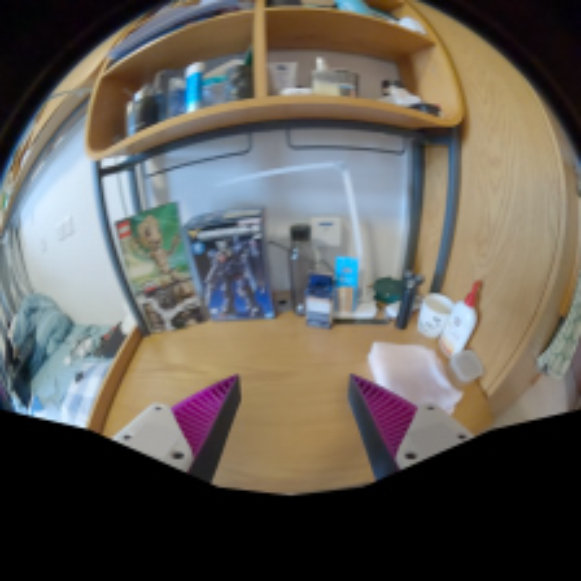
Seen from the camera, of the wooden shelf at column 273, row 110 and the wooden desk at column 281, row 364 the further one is the wooden desk.
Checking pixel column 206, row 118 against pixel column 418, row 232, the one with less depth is pixel column 206, row 118.
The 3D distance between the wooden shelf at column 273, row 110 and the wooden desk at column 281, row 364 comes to 0.542 metres.
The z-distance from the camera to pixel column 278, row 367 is 0.504 metres.
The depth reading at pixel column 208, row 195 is 0.622 metres.
